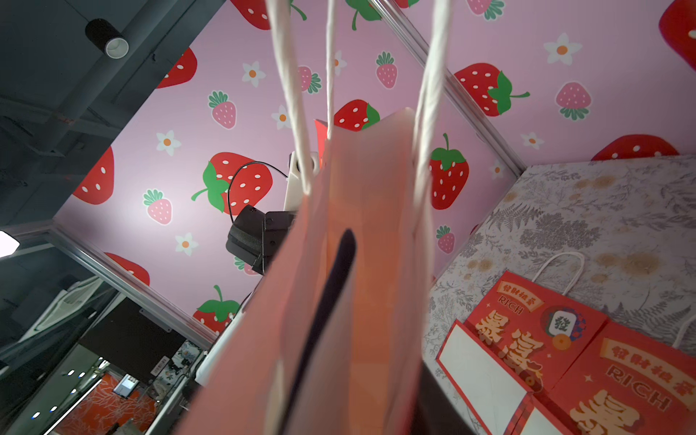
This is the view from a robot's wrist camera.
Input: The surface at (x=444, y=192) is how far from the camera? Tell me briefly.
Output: Relative to the camera, the surface at (x=444, y=192) sits at a depth of 800 millimetres.
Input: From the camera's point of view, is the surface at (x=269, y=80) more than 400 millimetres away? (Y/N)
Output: Y.
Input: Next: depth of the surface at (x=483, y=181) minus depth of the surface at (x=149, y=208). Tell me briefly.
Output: In this image, the surface at (x=483, y=181) is behind the surface at (x=149, y=208) by roughly 141 millimetres.
